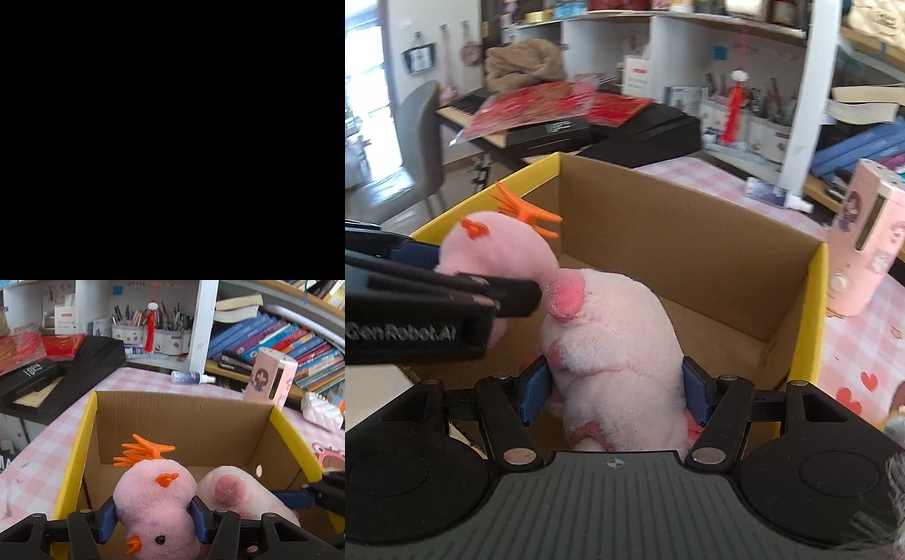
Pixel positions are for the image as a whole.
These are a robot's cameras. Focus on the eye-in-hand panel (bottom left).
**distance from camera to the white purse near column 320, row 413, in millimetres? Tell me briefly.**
Approximately 486 mm.

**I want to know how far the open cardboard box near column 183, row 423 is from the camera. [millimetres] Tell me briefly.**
287 mm from the camera.

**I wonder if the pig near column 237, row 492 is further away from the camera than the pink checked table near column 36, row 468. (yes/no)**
No

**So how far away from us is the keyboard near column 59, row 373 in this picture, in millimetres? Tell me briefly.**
About 487 mm from the camera.

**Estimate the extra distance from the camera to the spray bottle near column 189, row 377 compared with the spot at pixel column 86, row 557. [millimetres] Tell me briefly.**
Just about 501 mm.

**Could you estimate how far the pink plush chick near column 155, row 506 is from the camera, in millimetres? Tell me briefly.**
It's roughly 113 mm from the lens.

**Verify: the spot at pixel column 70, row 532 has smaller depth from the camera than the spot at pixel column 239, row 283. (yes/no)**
Yes

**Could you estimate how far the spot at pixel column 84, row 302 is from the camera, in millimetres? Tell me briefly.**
It's about 640 mm away.

